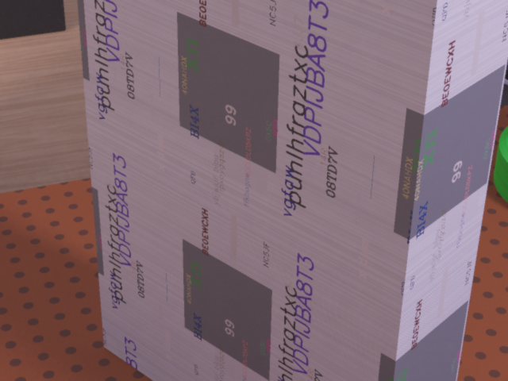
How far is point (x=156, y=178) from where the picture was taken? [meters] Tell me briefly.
0.523 metres or so.
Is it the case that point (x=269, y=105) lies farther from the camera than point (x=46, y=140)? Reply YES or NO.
NO
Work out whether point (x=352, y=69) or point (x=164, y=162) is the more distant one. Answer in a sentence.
Point (x=164, y=162) sits farther back.
